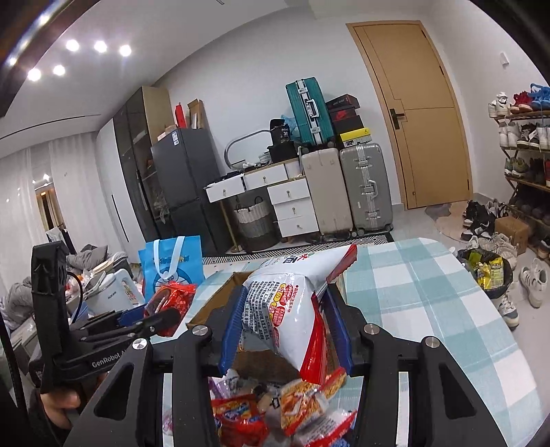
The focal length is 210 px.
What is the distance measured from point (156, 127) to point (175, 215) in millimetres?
1418

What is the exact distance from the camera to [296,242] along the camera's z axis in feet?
8.438

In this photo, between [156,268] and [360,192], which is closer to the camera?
[156,268]

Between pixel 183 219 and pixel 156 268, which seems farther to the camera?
pixel 183 219

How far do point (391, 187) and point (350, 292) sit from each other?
263.8 cm

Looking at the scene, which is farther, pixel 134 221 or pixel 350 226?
pixel 134 221

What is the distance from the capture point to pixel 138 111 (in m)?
2.231

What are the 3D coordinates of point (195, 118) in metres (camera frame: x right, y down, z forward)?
(-1.314, -1.756, 2.511)

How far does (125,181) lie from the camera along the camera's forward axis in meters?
2.770

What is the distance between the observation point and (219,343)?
2.88 inches

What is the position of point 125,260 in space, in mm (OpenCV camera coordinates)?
(-1581, 210, 1641)

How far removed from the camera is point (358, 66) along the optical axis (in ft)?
6.689

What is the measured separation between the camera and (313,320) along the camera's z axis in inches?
4.02

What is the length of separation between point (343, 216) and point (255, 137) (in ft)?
5.210

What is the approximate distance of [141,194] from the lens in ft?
9.018

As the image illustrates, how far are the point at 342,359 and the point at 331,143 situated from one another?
92.82 inches

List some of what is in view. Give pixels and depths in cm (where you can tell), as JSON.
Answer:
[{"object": "cardboard box", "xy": [213, 303]}, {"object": "far-wall suitcases", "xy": [364, 186], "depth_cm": 203.4}]

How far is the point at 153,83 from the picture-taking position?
2393 millimetres
